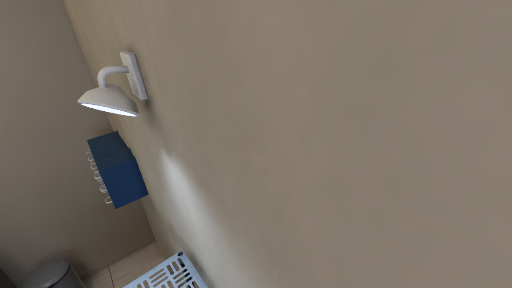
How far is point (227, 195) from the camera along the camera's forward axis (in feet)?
1.322

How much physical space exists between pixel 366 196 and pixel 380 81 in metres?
0.079

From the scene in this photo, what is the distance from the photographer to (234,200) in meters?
0.386

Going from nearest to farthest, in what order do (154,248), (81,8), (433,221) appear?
(433,221) < (81,8) < (154,248)

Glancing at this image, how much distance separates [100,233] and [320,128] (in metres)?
2.288

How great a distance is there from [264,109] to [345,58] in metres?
0.099

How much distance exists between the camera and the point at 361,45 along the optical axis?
14.3 centimetres

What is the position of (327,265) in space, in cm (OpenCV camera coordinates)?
(6.7, 11.4, 24.7)

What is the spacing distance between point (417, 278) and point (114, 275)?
2.416 metres

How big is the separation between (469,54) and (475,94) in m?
0.017

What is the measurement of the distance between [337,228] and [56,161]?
6.484 ft

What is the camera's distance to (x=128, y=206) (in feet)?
6.754

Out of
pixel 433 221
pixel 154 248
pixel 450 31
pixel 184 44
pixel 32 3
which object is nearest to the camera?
pixel 450 31

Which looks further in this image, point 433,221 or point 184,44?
point 184,44

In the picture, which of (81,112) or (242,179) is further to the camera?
(81,112)

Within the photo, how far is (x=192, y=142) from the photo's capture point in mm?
451

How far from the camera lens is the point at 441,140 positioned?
0.128 meters

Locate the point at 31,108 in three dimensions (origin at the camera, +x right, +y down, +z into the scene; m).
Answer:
(-1.291, -0.204, 1.515)

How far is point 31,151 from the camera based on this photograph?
1580mm

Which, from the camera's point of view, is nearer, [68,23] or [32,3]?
[32,3]

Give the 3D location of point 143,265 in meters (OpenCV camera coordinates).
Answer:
(-0.897, 0.969, 2.100)

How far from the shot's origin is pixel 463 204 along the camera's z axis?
0.426ft

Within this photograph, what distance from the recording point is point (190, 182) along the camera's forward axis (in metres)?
0.563
